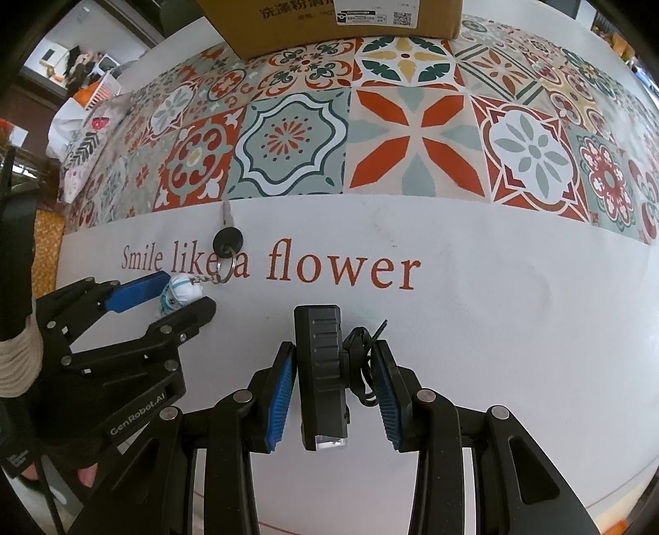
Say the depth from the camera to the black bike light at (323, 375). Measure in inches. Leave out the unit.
4.0
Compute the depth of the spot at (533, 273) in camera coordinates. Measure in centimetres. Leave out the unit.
11.7
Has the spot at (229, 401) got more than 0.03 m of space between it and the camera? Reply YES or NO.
YES
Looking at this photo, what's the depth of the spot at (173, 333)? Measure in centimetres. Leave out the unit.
11.4
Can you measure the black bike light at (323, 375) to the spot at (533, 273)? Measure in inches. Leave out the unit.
5.2
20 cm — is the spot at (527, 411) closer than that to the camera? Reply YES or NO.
YES
